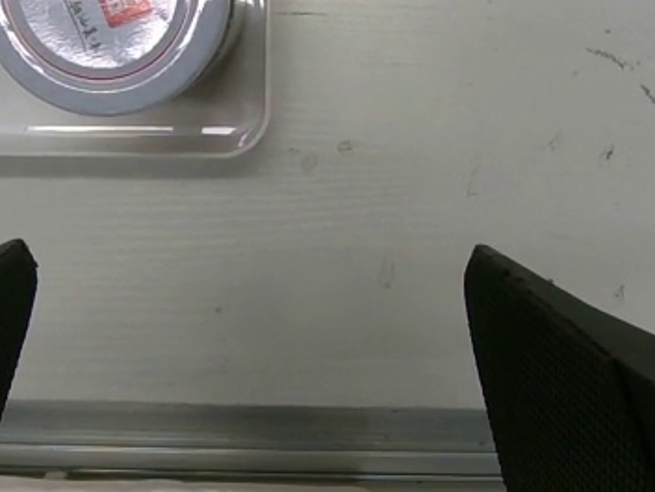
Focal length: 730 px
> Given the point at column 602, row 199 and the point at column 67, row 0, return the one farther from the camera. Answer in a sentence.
Comparing how far the point at column 602, row 199 and the point at column 67, row 0 are from the camera, the farther is the point at column 602, row 199.
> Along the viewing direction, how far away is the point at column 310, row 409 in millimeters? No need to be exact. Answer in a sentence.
The distance between the lens and the point at column 310, row 409 is 306 mm.
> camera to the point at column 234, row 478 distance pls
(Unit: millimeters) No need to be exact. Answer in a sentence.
In this image, the depth of the point at column 234, row 478 is roughly 312 mm.
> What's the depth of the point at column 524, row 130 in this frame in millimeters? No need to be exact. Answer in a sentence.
The point at column 524, row 130 appears at a camera distance of 277 mm.
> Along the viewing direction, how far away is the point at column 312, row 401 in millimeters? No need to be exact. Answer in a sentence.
Seen from the camera, the point at column 312, row 401 lies at a depth of 304 mm.
